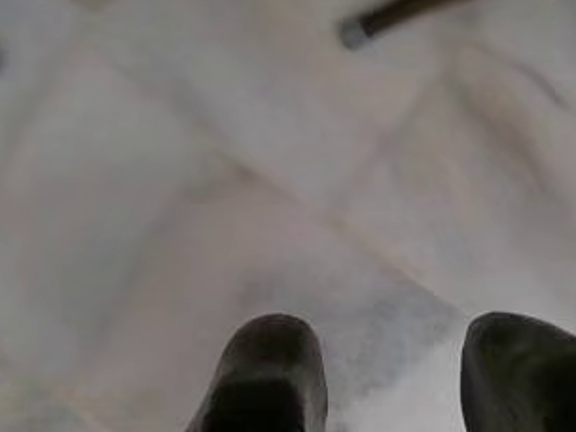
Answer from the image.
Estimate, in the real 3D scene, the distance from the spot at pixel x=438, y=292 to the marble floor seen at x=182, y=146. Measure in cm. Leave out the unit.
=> 25.9
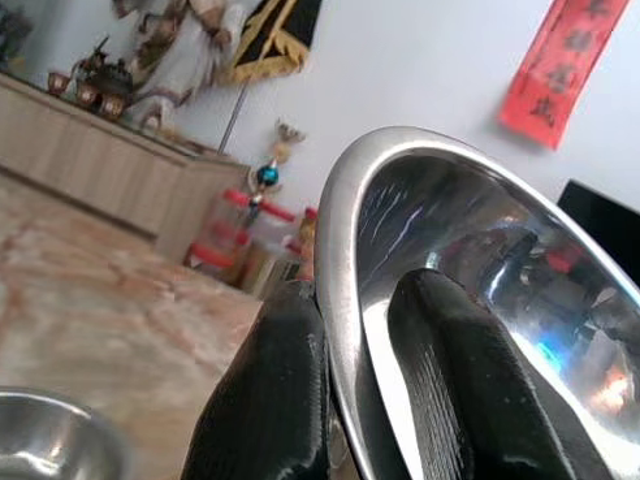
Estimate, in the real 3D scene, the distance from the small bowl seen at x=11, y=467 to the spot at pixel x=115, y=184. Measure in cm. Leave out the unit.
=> 81.7
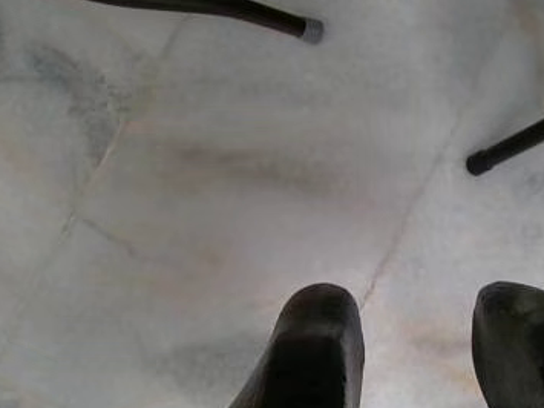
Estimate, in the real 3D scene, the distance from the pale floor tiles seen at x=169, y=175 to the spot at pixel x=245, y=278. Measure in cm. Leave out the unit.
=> 14.1
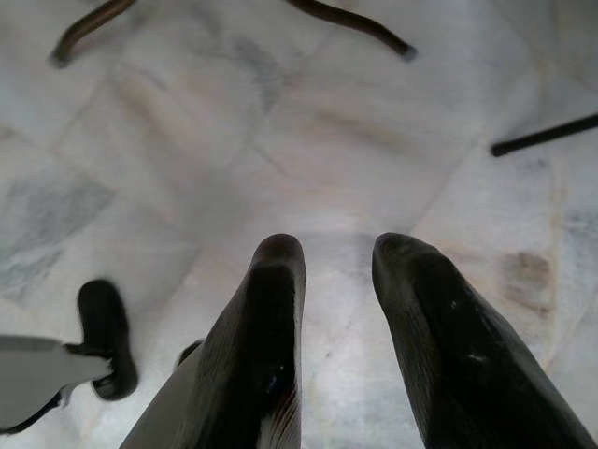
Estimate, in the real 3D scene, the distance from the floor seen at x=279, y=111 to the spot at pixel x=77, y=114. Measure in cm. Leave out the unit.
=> 36.1
